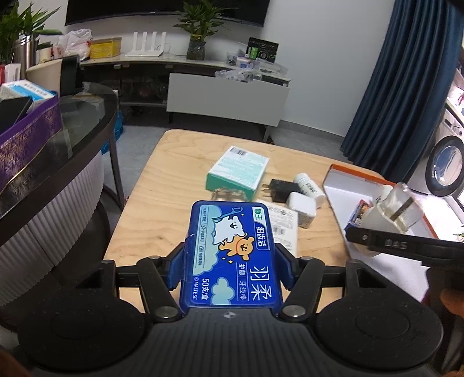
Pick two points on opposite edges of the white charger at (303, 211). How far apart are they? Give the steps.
True size ≈ 4.5 cm
Edge pixels: (286, 202), (315, 217)
Apparent size = √((315 - 286)² + (217 - 202)²) = 33 px
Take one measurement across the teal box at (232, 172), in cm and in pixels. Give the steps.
True size ≈ 7.3 cm
Edge pixels: (213, 165), (260, 182)
Apparent size = √((260 - 213)² + (182 - 165)²) = 50 px
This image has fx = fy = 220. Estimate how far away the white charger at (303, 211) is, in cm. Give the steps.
Distance = focal length × true size / apparent size = 220 × 4.5 / 33 = 30.0 cm
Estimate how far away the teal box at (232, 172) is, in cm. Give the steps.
Distance = focal length × true size / apparent size = 220 × 7.3 / 50 = 32.1 cm
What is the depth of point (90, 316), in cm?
4.9
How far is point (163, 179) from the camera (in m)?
0.319
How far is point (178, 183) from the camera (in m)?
0.317
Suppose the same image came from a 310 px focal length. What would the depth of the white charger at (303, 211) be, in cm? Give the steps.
Distance = focal length × true size / apparent size = 310 × 4.5 / 33 = 42.3 cm
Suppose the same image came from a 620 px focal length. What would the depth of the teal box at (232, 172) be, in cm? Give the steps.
Distance = focal length × true size / apparent size = 620 × 7.3 / 50 = 90.5 cm
